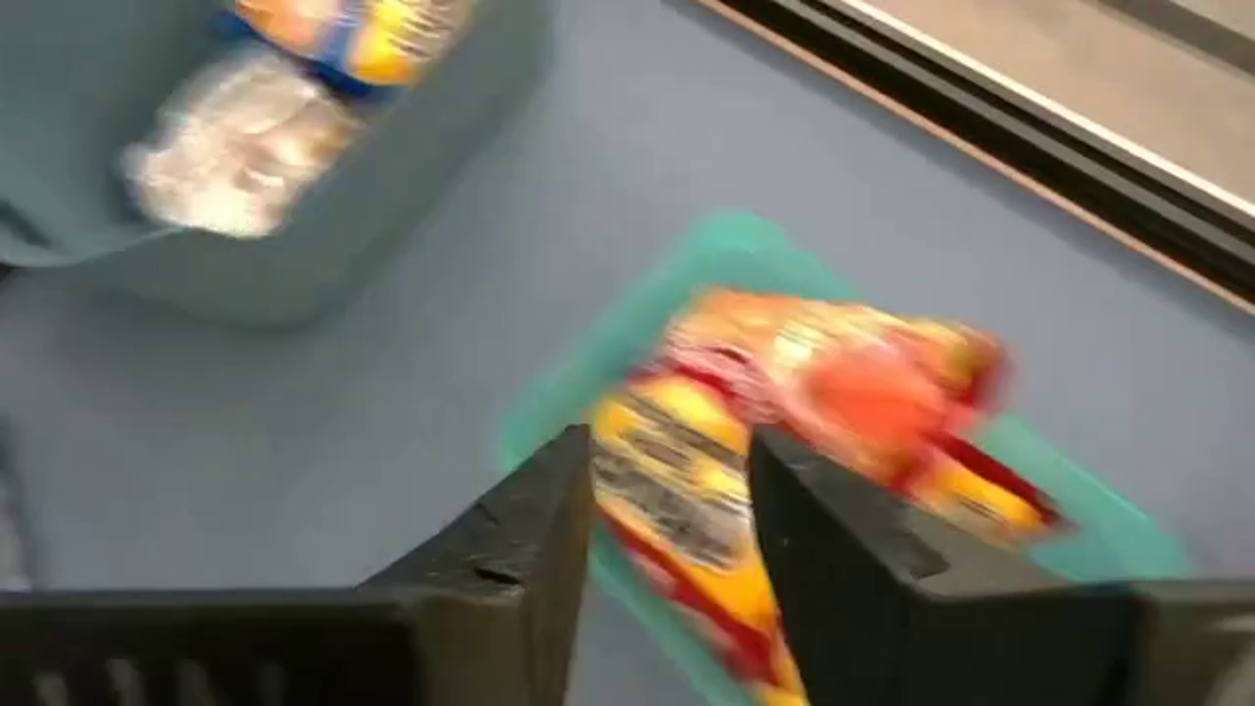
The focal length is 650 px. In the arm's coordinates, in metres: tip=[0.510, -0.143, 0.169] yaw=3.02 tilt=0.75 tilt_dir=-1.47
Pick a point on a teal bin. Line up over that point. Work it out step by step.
Teal bin: at (736, 255)
Going straight down, the gripper lands at: (720, 516)
Offset right in the picture ≈ 0.009 m
Offset up in the picture ≈ 0.096 m
Picture right, in the arm's axes = (cos(yaw), sin(yaw)) = (cos(3.02), sin(3.02)) = (-0.993, 0.121)
Picture up, in the arm's axes = (-sin(yaw), cos(yaw)) = (-0.121, -0.993)
Move = offset right × picture right + offset up × picture up = 0.009 × (-0.993, 0.121) + 0.096 × (-0.121, -0.993) = (-0.021, -0.094) m
New position = tip + move = (0.510, -0.143) + (-0.021, -0.094) = (0.489, -0.237) m
Distance to move = √((-0.021)² + (-0.094)²) = 0.096 m
Lined up before moving (within 0.02 m)? 0.096 ≥ 0.02, so no
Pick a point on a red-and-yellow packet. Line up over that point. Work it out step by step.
Red-and-yellow packet: at (677, 481)
Going straight down, the gripper lands at: (720, 516)
Offset right in the picture ≈ -0.011 m
Offset up in the picture ≈ 0.011 m
Picture right, in the arm's axes = (cos(yaw), sin(yaw)) = (cos(3.02), sin(3.02)) = (-0.993, 0.121)
Picture up, in the arm's axes = (-sin(yaw), cos(yaw)) = (-0.121, -0.993)
Move = offset right × picture right + offset up × picture up = -0.011 × (-0.993, 0.121) + 0.011 × (-0.121, -0.993) = (0.010, -0.012) m
New position = tip + move = (0.510, -0.143) + (0.010, -0.012) = (0.520, -0.155) m
Distance to move = √(0.010² + (-0.012)²) = 0.016 m
Lined up before moving (within 0.02 m)? 0.016 < 0.02, so yes
